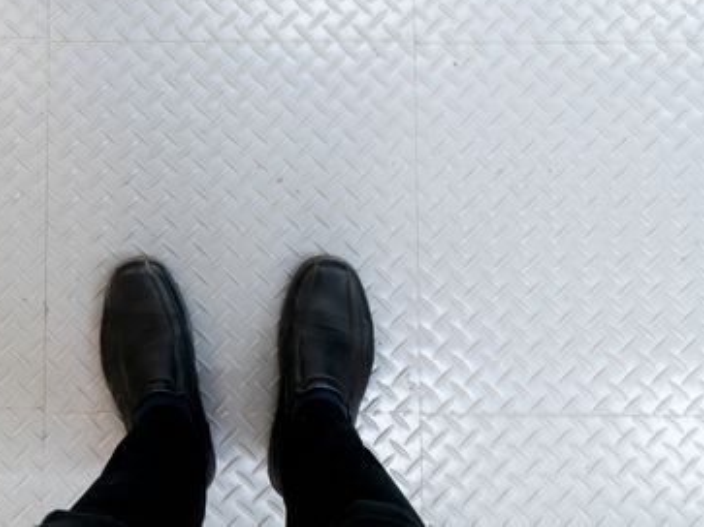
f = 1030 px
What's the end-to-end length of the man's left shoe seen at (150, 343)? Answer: 0.9 ft.
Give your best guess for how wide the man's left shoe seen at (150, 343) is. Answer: 0.4 ft.
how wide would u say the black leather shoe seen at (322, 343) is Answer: 0.4 ft.
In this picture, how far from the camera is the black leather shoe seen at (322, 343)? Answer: 4.0 ft.
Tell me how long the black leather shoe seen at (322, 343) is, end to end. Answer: 0.9 ft.
